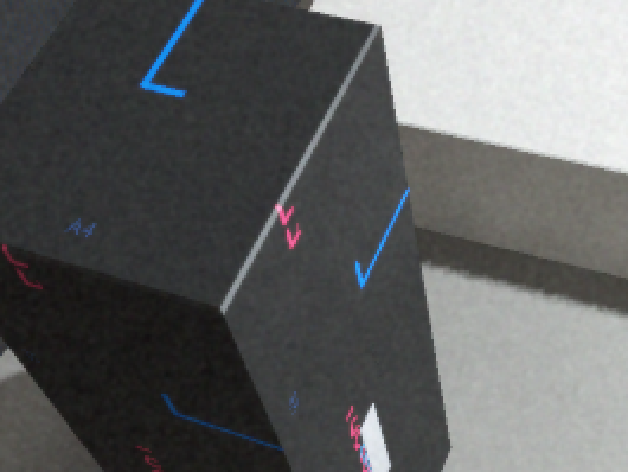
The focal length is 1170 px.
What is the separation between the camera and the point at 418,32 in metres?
0.431

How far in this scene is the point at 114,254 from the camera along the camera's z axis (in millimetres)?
215

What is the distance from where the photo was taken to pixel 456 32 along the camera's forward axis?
42.8 centimetres

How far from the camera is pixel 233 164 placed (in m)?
0.223
